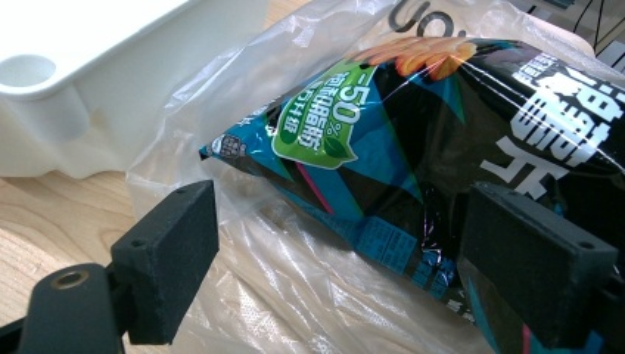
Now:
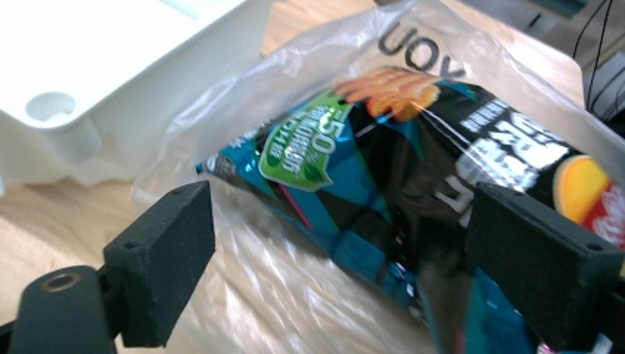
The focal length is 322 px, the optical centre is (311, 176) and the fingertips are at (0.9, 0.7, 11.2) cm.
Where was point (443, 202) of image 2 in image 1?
[490, 173]
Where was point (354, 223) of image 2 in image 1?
[380, 206]
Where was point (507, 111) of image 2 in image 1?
[560, 63]
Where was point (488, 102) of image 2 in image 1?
[536, 55]
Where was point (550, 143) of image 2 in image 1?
[617, 94]
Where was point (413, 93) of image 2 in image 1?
[448, 49]
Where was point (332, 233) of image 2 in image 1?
[355, 219]
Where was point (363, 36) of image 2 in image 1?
[378, 3]
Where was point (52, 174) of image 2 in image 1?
[36, 168]
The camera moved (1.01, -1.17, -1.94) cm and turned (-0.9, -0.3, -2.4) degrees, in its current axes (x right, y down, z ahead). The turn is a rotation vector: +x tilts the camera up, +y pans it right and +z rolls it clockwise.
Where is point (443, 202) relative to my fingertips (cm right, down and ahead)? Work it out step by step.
Match in image 1: (490, 173)
Lens distortion: small
Without the rotation = (490, 173) rotated by (0.9, 0.3, 2.4) degrees = (492, 175)
Shift in x = 492 - 443 = 49 px
Pixels from centre = 492 - 311 = 181 px
Depth = (focal length * move right - pixels from centre * move ahead) / shift = (322 * 1.01 - 181 * (-1.94)) / 49 = (325.22 - (-351.14)) / 49 = 676.36 / 49 = 13.8 cm
Right of the camera = (x - centre x) * depth / focal length = (443 - 311) * 13.8 / 322 = 5.7 cm
Down from the camera = (y - centre y) * depth / focal length = (202 - 176) * 13.8 / 322 = 1.1 cm
From the fingertips = (right, down, depth) - fingertips = (5.7, 1.1, 13.8) - (0.9, 0.7, 11.2) = (4.8, 0.4, 2.6) cm
Between the fingers? no
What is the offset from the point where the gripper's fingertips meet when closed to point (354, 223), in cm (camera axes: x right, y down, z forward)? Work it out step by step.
Match in image 1: (380, 206)
Lens distortion: small
Without the rotation = (380, 206) rotated by (0.9, 0.3, 2.4) degrees = (380, 204)
Shift in x = 380 - 354 = 26 px
Pixels from centre = 380 - 311 = 69 px
Depth = (focal length * move right - pixels from centre * move ahead) / shift = (322 * 1.01 - 69 * (-1.94)) / 26 = (325.22 - (-133.86)) / 26 = 459.08 / 26 = 17.7 cm
Right of the camera = (x - centre x) * depth / focal length = (354 - 311) * 17.7 / 322 = 2.4 cm
Down from the camera = (y - centre y) * depth / focal length = (223 - 176) * 17.7 / 322 = 2.6 cm
From the fingertips = (right, down, depth) - fingertips = (2.4, 2.6, 17.7) - (0.9, 0.7, 11.2) = (1.5, 1.9, 6.5) cm
Between the fingers? no
